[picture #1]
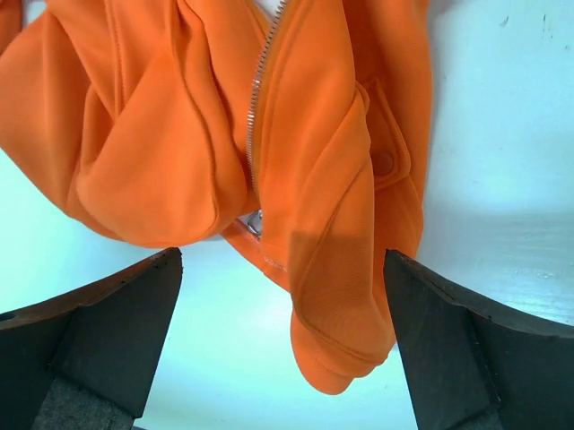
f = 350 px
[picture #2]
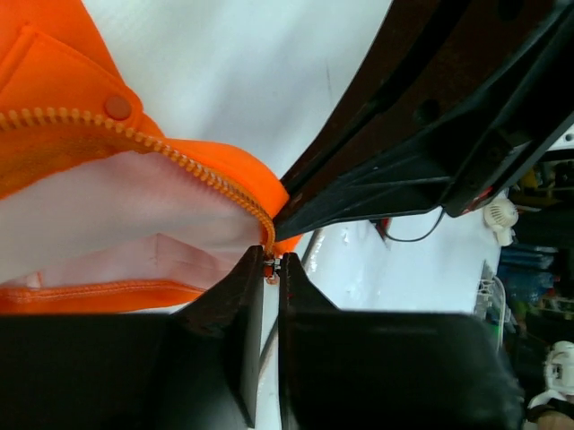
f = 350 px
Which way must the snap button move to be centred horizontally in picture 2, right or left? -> right
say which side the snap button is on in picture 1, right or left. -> right
